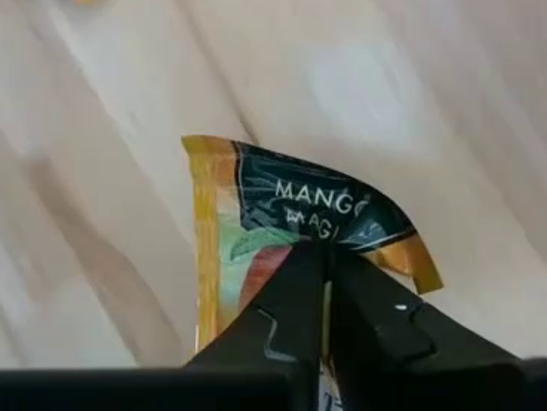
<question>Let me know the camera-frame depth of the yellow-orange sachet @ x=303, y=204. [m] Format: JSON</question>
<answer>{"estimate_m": 0.106}</answer>
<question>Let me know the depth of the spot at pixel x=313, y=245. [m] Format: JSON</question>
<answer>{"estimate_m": 0.103}</answer>
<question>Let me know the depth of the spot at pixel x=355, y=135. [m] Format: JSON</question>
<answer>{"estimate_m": 0.138}</answer>
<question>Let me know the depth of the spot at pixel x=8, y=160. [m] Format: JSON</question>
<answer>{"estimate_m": 0.184}</answer>
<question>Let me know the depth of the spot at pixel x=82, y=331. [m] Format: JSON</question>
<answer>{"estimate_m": 0.186}</answer>
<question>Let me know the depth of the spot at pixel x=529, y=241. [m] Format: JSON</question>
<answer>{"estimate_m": 0.127}</answer>
